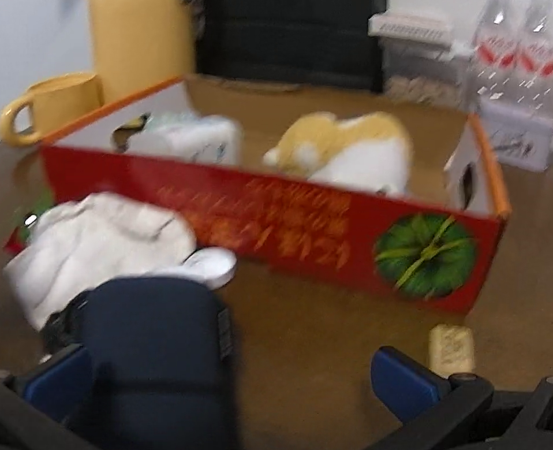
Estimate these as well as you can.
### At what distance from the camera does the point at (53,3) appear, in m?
~0.804 m

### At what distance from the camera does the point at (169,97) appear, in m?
~0.458 m

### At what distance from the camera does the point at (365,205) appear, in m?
~0.232 m

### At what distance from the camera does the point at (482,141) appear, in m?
~0.316 m

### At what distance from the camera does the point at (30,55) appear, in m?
~0.905 m

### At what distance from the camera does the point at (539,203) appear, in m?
~0.396 m

